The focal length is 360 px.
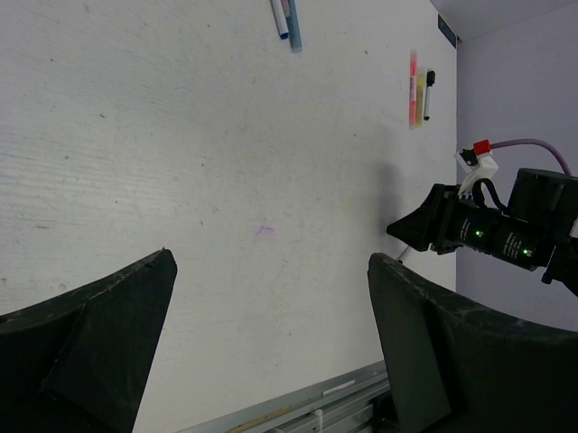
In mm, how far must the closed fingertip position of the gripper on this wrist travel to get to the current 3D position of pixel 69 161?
195

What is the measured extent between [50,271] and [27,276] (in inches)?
0.53

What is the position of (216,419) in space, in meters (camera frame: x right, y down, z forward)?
(-0.064, 0.195, 0.344)

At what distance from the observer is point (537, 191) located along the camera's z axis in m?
0.410

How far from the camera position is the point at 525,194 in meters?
0.419

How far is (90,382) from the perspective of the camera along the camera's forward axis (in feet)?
0.287

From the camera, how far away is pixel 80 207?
0.263 m

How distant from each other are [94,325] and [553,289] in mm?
859

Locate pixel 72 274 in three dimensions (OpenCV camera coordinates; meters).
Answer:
(-0.154, 0.040, 0.258)

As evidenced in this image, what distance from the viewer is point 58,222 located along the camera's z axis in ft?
0.828

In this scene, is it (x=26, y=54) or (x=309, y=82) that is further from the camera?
(x=309, y=82)

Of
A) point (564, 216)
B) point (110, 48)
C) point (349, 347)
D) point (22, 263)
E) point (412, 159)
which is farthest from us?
point (412, 159)

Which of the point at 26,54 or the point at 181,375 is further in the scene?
the point at 181,375

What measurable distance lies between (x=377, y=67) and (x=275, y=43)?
0.235 meters

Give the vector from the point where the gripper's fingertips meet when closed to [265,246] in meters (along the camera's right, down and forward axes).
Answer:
(-0.014, 0.013, 0.242)

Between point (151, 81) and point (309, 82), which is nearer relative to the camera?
point (151, 81)

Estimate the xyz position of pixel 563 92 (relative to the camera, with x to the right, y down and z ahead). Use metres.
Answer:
(0.575, -0.261, 0.718)

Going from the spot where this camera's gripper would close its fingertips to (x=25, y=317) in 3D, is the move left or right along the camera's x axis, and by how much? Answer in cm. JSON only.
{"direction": "left", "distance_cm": 5.2}

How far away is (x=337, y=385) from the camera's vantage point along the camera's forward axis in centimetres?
48.4

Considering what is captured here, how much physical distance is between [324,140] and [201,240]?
22.6cm

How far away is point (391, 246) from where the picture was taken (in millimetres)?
591

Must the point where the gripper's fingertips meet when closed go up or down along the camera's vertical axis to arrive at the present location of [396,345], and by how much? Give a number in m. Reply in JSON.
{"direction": "down", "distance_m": 0.023}

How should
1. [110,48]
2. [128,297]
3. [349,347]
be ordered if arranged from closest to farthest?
[128,297] < [110,48] < [349,347]

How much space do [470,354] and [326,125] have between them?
43.3cm

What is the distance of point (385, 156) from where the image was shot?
1.906 ft

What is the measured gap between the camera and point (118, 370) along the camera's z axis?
0.102 metres

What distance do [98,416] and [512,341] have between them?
3.83 inches
